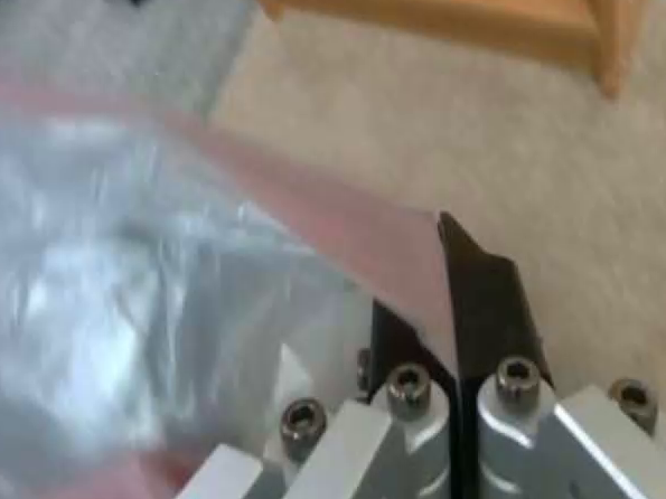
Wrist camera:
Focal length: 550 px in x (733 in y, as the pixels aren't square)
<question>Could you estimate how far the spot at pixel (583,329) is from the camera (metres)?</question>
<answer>About 0.393m.</answer>
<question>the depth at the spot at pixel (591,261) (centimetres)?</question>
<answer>About 40.3cm.</answer>
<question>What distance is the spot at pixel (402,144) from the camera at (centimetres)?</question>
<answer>About 51.1cm.</answer>
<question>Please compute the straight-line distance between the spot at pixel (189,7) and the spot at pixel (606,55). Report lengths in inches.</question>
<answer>About 20.6in.</answer>
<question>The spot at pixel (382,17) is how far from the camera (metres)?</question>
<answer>About 0.542m.</answer>
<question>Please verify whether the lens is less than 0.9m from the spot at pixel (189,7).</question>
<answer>Yes.</answer>
